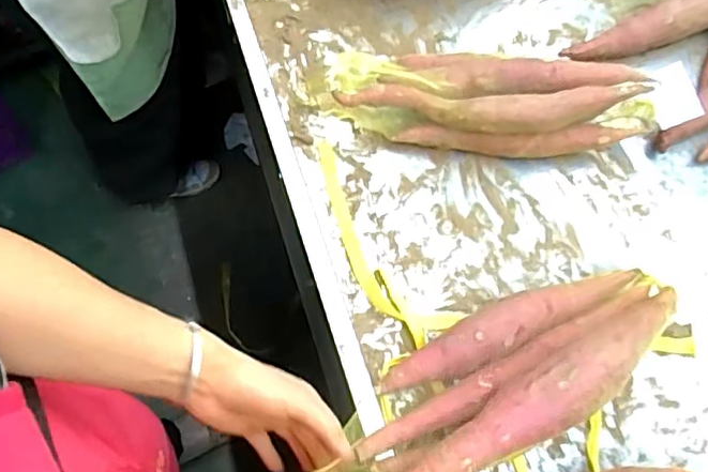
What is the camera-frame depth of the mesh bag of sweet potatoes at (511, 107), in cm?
65.5
